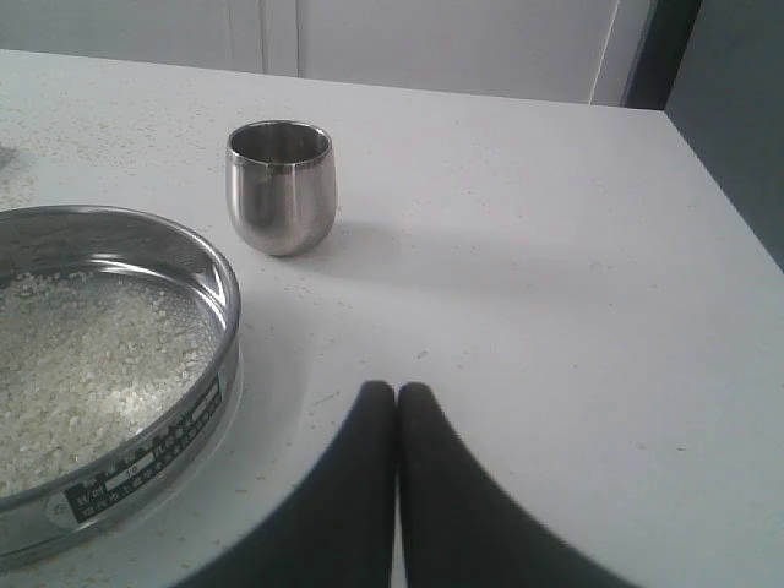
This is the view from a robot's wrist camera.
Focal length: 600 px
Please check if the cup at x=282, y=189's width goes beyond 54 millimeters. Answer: yep
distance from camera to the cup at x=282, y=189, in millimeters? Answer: 368
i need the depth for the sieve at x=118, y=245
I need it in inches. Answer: 14.7
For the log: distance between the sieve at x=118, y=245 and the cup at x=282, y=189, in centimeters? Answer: 10.7
